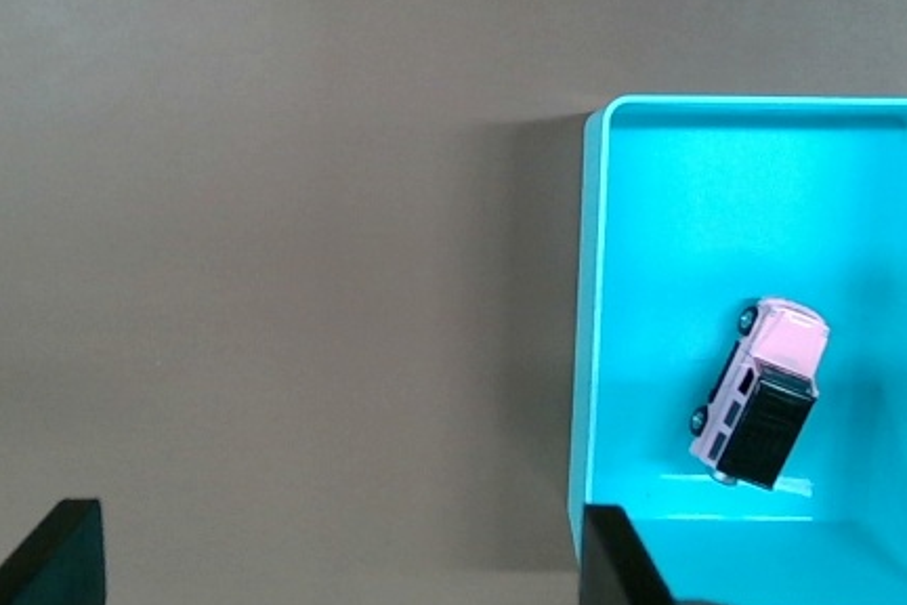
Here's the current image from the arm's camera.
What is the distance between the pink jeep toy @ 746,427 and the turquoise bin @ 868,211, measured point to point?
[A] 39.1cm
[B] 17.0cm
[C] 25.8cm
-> B
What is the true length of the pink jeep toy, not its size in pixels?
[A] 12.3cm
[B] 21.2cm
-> A
